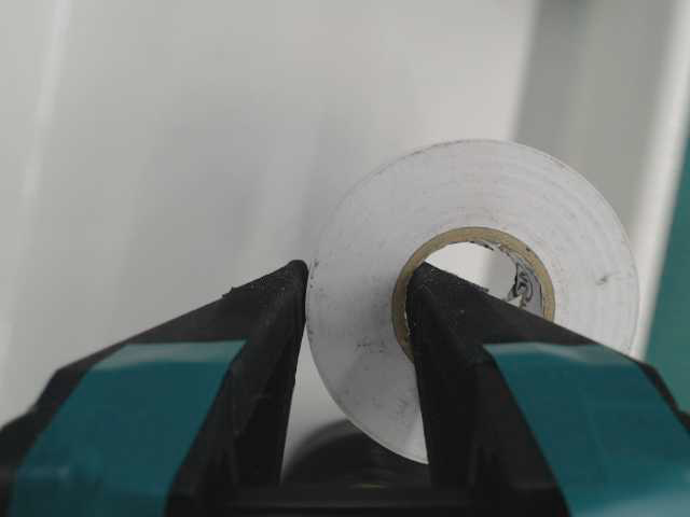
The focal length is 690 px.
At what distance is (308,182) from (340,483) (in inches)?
3.93

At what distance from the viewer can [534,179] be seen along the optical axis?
0.134 metres

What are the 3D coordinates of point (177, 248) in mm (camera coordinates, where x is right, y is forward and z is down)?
(-54, 235, -2)

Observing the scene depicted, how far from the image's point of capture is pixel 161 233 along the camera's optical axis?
235mm

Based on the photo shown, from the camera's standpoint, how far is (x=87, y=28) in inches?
9.19

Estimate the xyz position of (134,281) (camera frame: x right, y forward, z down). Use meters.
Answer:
(-0.069, 0.236, 0.010)

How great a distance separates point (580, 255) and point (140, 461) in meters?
0.098

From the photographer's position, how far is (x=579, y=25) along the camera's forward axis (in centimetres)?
23.2

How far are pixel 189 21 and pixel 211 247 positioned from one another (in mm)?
78

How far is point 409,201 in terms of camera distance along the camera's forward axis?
135 millimetres

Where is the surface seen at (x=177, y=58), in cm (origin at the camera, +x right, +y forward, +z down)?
(-5.3, 23.4, -6.7)

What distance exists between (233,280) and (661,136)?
0.459 ft

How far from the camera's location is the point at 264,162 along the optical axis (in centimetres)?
23.5

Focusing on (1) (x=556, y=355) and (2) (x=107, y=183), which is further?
(2) (x=107, y=183)

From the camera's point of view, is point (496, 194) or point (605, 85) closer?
point (496, 194)

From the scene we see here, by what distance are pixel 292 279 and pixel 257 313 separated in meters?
0.026

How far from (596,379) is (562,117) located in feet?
0.567

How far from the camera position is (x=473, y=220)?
0.136 meters

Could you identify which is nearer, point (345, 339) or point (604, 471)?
point (604, 471)

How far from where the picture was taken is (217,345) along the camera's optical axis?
0.305 feet

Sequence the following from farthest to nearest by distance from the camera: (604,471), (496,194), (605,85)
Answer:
1. (605,85)
2. (496,194)
3. (604,471)

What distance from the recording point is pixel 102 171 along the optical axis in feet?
0.771

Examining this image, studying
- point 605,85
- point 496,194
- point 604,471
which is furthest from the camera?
point 605,85
